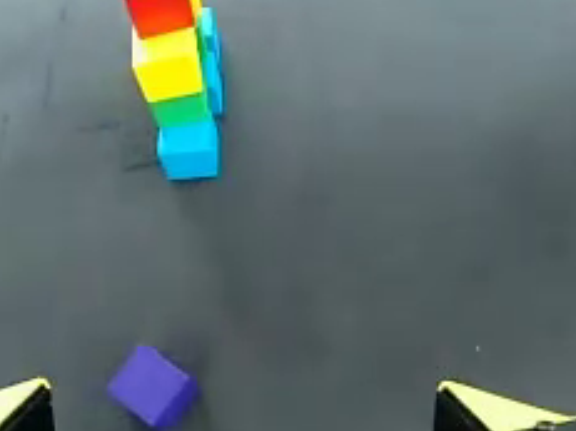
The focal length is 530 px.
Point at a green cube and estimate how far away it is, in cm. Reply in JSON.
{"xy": [185, 110], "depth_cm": 28.6}
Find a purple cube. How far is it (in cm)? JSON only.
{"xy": [153, 387], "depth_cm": 23.5}
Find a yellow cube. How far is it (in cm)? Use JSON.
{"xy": [163, 61], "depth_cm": 25.2}
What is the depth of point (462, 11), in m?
0.362
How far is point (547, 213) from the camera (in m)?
0.278
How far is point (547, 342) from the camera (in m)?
0.244
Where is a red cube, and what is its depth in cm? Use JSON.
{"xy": [158, 1], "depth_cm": 23.8}
